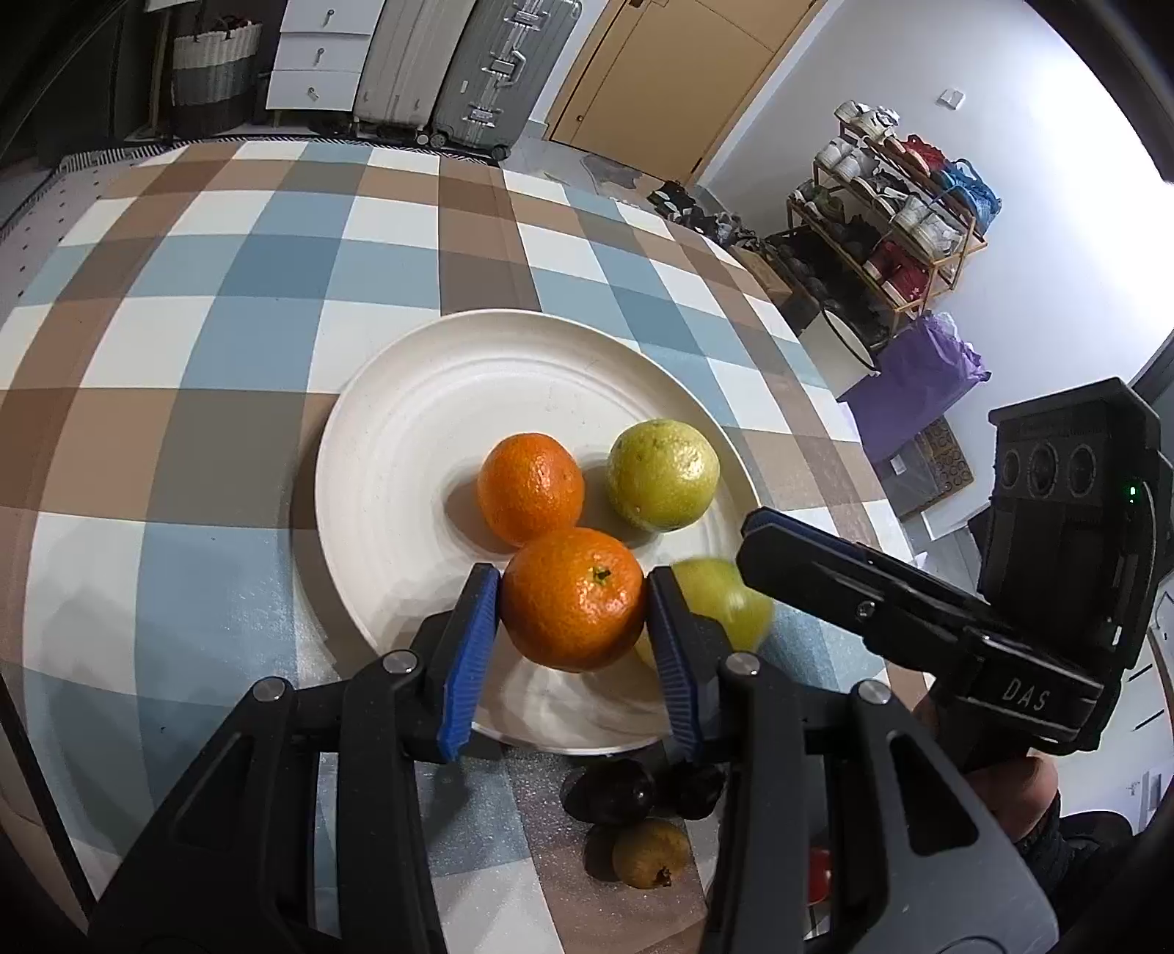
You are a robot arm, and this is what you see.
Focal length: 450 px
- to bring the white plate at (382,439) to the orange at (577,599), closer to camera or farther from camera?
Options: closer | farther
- closer
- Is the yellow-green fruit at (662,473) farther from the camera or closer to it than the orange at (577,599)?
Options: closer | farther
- farther
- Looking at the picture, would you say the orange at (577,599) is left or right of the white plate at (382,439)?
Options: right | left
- right
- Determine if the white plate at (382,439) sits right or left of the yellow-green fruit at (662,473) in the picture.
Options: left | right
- left
